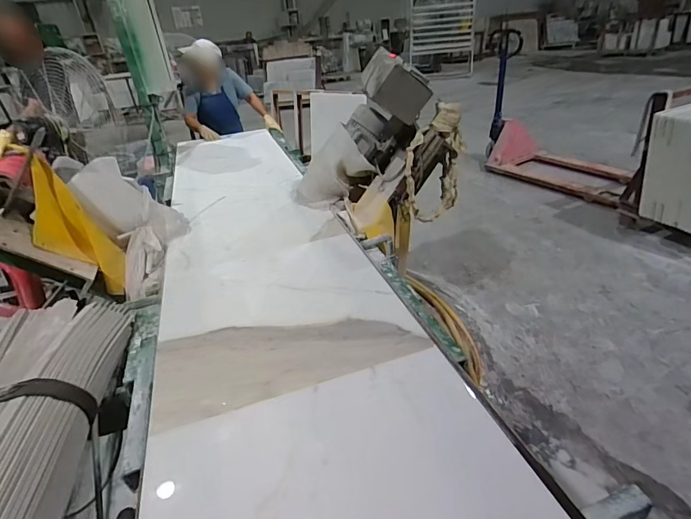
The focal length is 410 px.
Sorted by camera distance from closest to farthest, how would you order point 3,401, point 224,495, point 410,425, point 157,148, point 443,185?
1. point 224,495
2. point 410,425
3. point 3,401
4. point 443,185
5. point 157,148

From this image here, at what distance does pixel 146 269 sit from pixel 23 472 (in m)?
0.70

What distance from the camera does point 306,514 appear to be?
60.6cm

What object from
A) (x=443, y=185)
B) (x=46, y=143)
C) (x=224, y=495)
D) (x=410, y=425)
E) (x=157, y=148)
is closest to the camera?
(x=224, y=495)

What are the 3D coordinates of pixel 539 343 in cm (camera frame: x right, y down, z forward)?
(92.0, 39.9, 192.1)

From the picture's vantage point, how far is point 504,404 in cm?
169.0

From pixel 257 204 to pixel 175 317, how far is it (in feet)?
2.47

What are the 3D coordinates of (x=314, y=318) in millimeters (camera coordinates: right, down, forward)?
(-76, 147, 1004)

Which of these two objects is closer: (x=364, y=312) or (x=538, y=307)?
(x=364, y=312)

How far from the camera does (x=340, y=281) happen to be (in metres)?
1.16

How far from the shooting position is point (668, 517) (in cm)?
124.8

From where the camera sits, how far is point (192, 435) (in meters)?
0.73

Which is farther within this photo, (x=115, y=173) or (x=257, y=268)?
(x=115, y=173)

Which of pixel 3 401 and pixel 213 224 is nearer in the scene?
pixel 3 401

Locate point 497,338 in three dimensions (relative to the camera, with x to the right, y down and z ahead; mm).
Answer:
(742, 384, 1979)

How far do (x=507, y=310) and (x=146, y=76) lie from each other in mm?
2322

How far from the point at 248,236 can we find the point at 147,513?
93.2 centimetres

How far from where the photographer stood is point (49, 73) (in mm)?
1971

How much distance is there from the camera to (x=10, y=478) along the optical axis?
2.544 ft

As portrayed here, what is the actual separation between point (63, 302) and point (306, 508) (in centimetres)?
99.1

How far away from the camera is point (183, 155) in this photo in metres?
2.42

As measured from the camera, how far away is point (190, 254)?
4.457 ft

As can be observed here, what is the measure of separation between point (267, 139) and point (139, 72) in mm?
747
